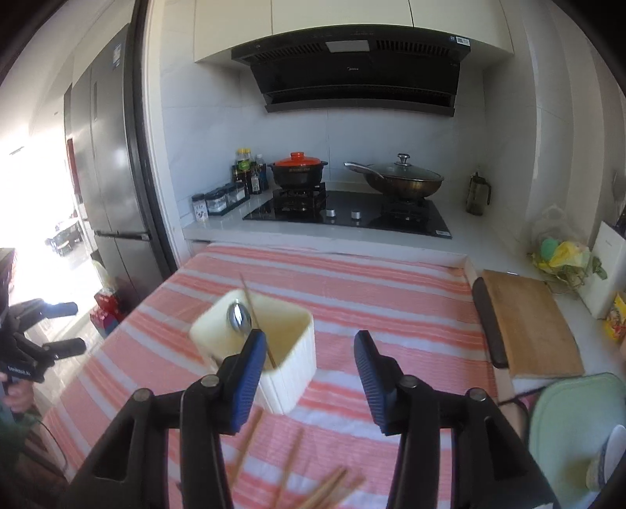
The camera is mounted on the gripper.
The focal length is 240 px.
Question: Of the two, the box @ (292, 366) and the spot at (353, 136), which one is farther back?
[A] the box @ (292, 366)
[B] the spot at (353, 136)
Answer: [B] the spot at (353, 136)

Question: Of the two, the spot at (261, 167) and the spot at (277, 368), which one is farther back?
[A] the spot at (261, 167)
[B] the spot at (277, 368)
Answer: [A] the spot at (261, 167)

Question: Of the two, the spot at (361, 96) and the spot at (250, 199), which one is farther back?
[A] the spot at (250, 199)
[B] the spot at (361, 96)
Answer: [A] the spot at (250, 199)

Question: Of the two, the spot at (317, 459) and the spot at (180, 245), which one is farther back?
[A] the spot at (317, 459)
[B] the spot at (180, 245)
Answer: [B] the spot at (180, 245)

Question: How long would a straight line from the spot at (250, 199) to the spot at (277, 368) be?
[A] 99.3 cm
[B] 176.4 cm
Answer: [A] 99.3 cm

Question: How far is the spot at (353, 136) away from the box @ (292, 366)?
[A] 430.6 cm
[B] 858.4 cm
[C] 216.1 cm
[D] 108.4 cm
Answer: [D] 108.4 cm

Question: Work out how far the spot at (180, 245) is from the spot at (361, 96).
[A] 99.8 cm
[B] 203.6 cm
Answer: [A] 99.8 cm

